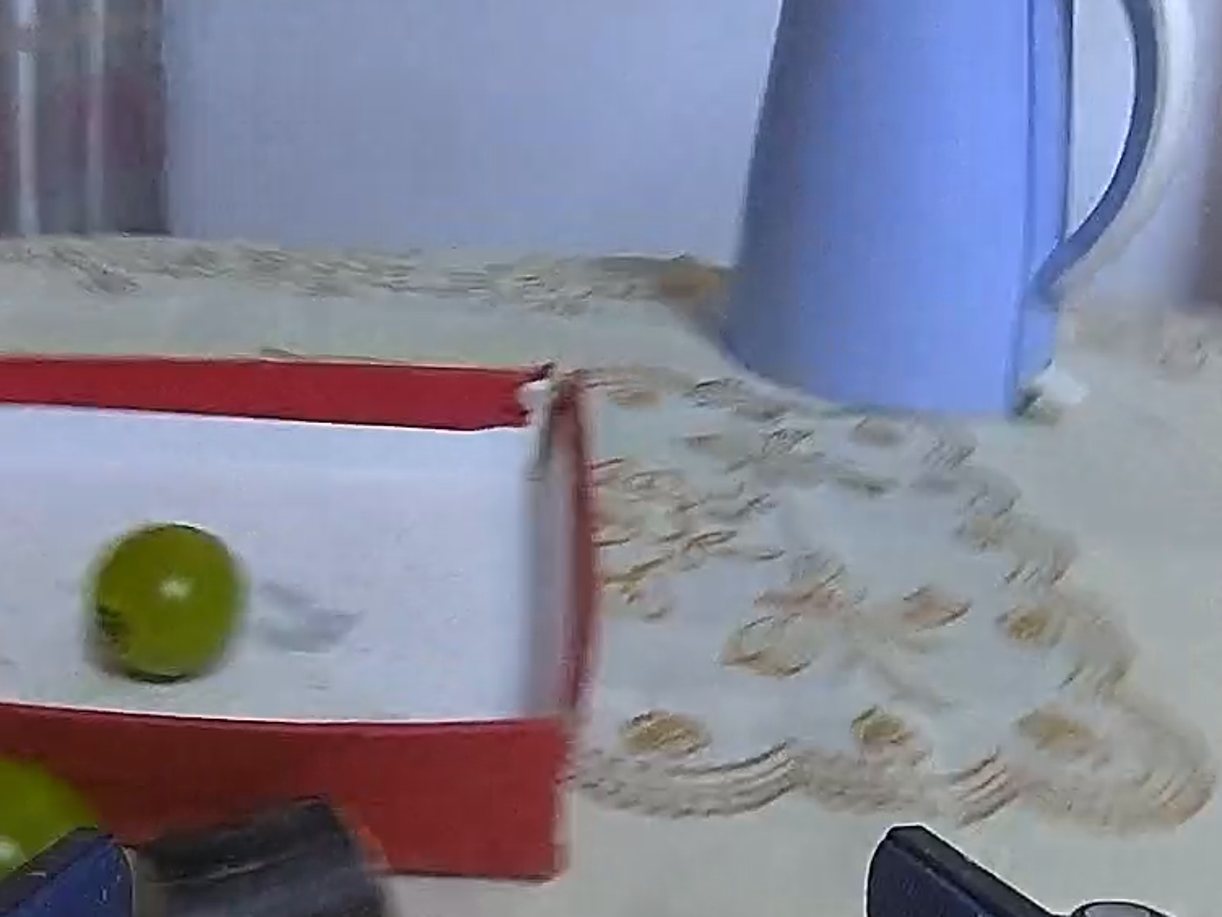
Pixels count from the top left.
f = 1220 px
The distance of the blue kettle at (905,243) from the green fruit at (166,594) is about 34.4 cm.
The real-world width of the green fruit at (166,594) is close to 3.4 cm.
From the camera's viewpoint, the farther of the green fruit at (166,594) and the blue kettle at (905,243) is the blue kettle.
